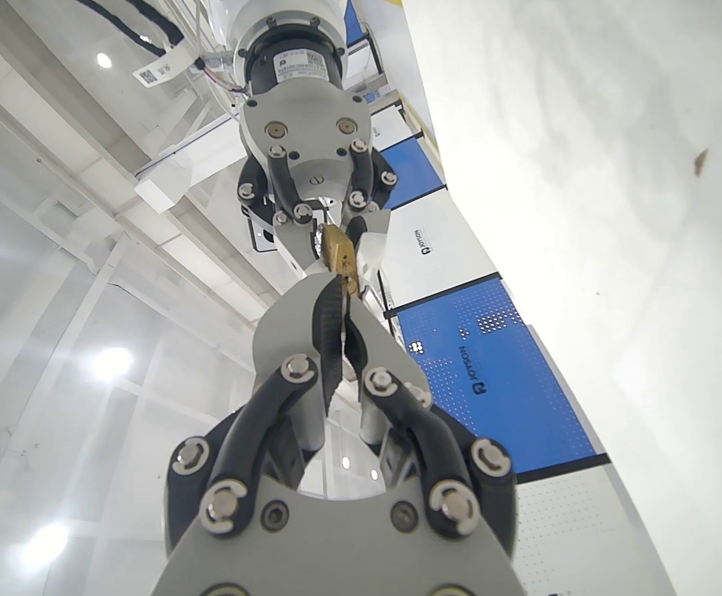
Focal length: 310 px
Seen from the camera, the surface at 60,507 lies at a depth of 230.7cm.
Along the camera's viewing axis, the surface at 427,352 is 244.5cm out.
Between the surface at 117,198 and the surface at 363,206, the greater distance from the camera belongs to the surface at 117,198.
